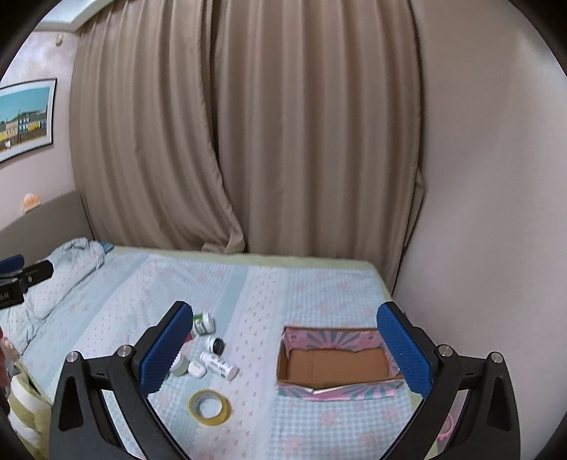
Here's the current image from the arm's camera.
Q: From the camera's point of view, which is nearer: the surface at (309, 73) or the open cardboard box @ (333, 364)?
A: The open cardboard box @ (333, 364).
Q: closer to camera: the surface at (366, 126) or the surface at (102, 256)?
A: The surface at (366, 126).
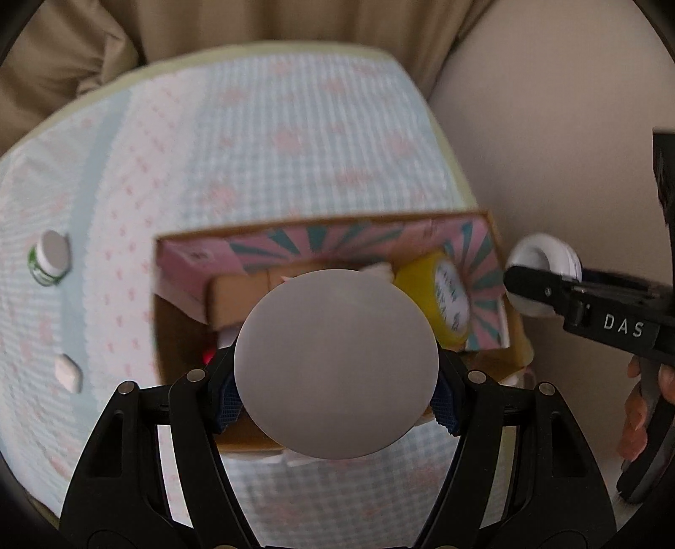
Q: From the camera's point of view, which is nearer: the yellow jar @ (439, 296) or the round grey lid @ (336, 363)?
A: The round grey lid.
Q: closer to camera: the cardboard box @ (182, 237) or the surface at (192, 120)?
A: The cardboard box @ (182, 237).
